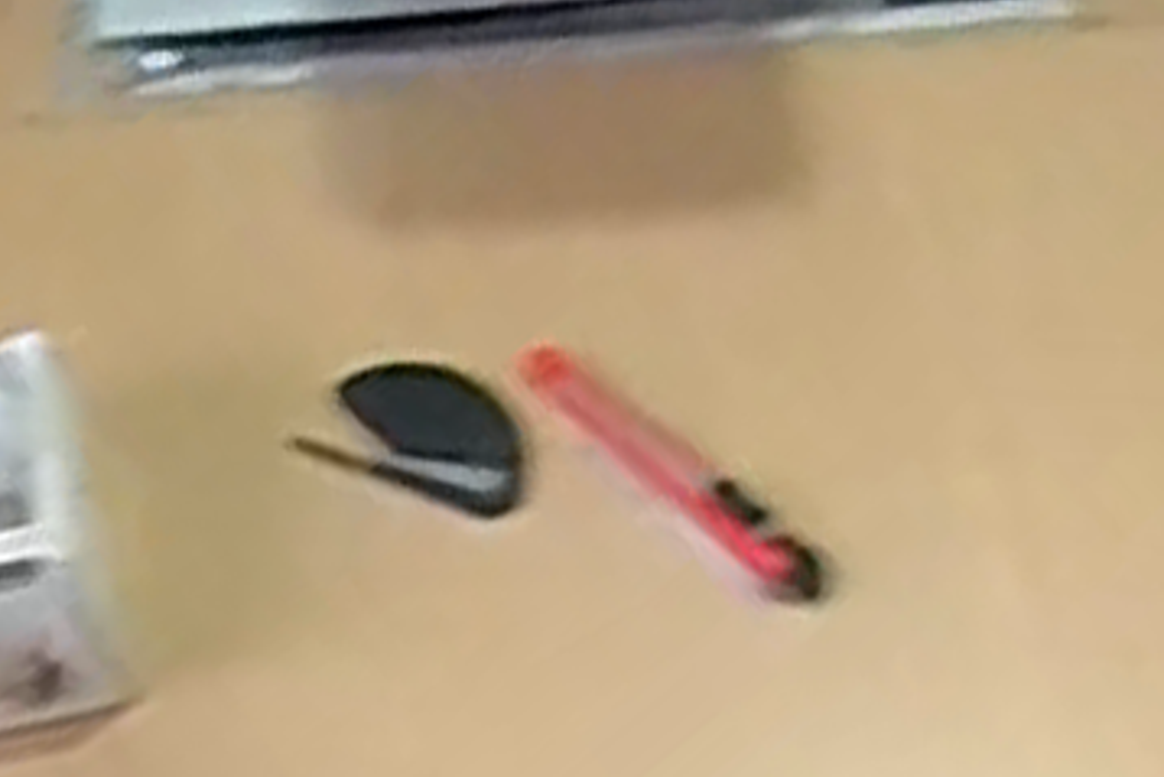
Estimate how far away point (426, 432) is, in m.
0.78
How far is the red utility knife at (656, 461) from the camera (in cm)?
76.9
